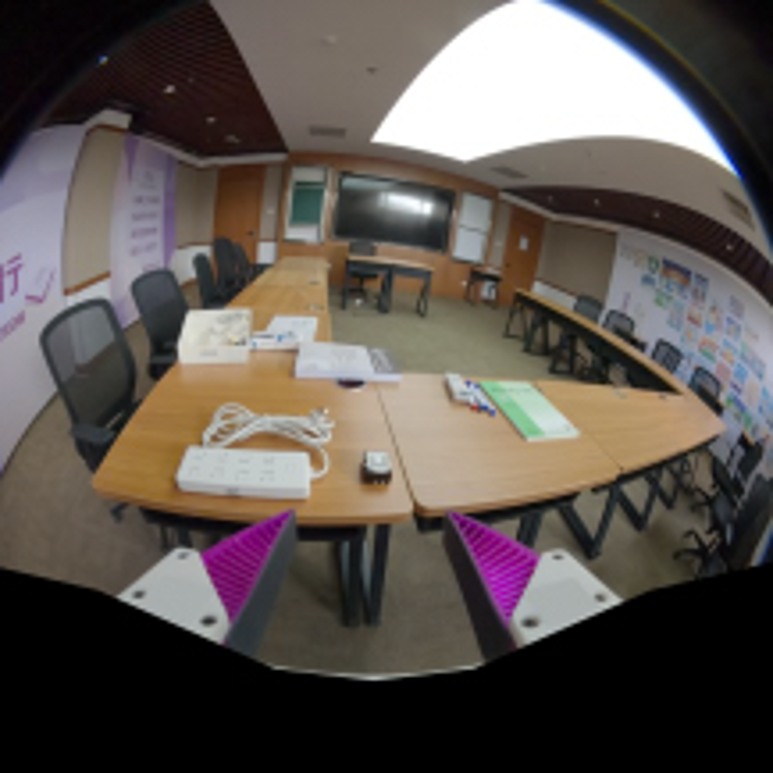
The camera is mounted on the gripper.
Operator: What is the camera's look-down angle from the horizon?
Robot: Roughly 27°.
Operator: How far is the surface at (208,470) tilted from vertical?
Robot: Roughly 90°.
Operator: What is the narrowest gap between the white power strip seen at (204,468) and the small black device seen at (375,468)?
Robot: Roughly 9.0 cm.
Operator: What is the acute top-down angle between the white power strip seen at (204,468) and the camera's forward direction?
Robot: Roughly 75°.
